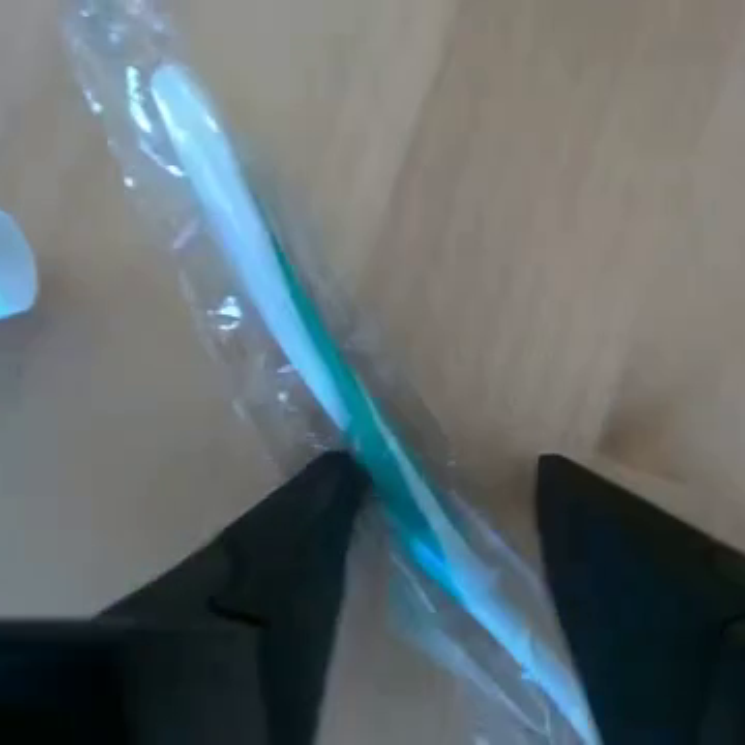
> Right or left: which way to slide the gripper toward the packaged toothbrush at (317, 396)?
Left, judging by the image.
